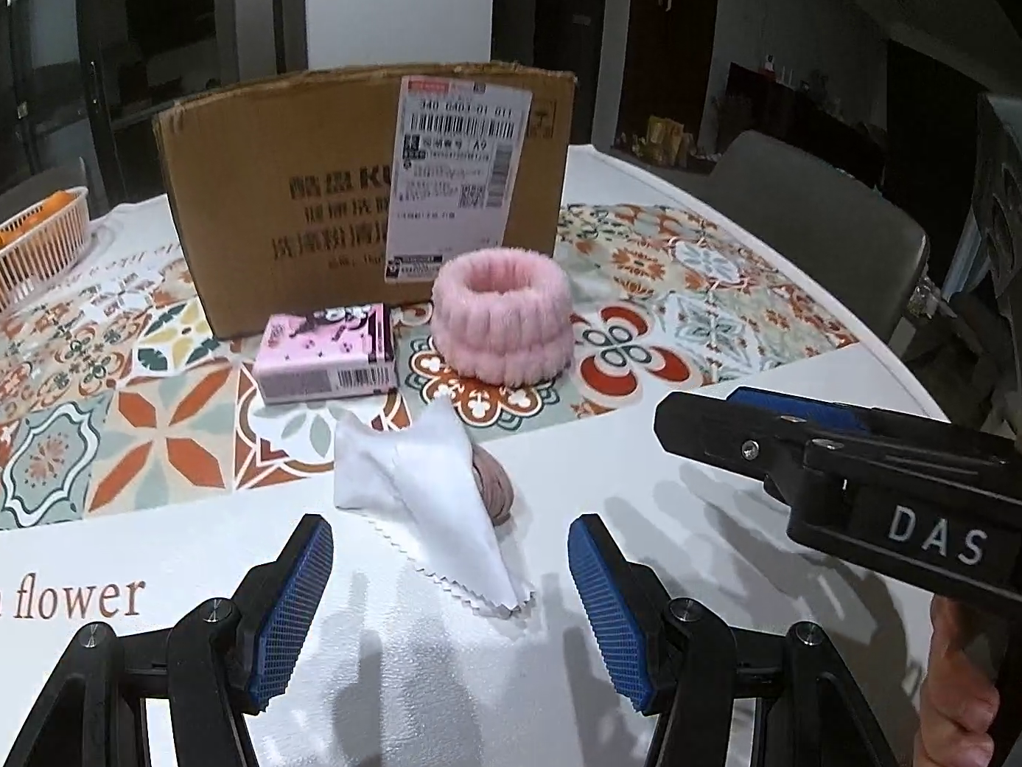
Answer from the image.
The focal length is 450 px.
Seen from the camera, is the motion right or left when the hand shifts sideways from where the pink tissue pack is to where the mauve scrunchie is?
Right
If a visual-servo error is the pink tissue pack's pixel position minus the mauve scrunchie's, does the x part of that error point left or right?
Left
To bring the open cardboard box at (309, 200) to the middle of the view, should the image content be dragged right or left?
Right
Splitting the image down the middle, would the left piece hold more or less of the open cardboard box at (309, 200) than the right piece?
More
